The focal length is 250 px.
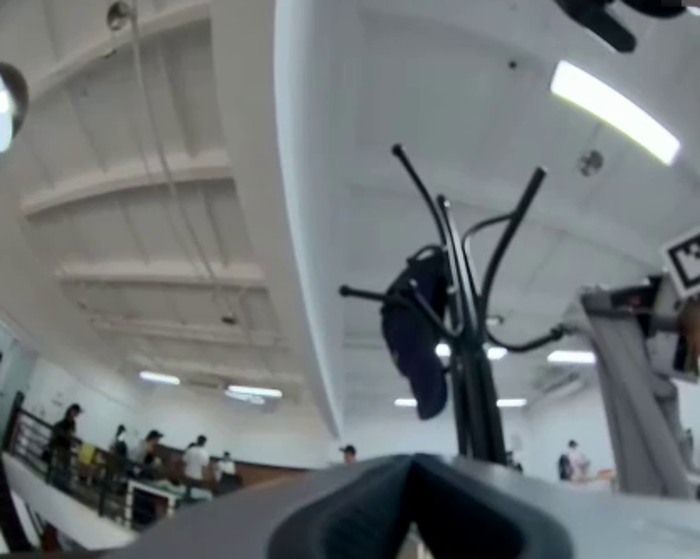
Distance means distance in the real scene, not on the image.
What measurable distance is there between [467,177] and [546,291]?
2.404m

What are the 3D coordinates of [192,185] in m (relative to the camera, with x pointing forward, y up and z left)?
(2.853, 1.128, 1.850)

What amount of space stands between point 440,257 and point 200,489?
4.112 metres

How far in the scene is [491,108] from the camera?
187.2 centimetres

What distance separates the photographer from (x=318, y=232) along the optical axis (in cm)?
187.3

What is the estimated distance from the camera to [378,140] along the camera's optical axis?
2.299 metres

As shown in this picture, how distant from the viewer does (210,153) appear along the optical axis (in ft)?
8.686

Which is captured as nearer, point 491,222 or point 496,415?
point 496,415

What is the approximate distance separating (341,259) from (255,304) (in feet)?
5.770

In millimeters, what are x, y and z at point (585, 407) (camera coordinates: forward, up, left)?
(3546, -2655, -5088)

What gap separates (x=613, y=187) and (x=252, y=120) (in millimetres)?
3468

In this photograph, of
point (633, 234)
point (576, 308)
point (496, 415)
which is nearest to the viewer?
point (496, 415)

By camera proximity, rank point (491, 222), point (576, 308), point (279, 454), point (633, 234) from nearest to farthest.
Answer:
point (576, 308) → point (491, 222) → point (633, 234) → point (279, 454)

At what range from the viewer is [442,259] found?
406 millimetres

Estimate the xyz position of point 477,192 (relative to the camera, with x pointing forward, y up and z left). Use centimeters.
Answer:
(242.9, 96.8, -128.6)

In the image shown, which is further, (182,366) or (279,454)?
(182,366)

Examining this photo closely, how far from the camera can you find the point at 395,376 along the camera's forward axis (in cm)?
514.0

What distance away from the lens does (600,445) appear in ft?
9.141

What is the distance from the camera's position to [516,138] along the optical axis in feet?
6.501

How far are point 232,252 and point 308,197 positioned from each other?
2.469 meters

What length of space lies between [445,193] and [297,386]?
4784 millimetres

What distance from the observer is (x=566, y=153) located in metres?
1.903
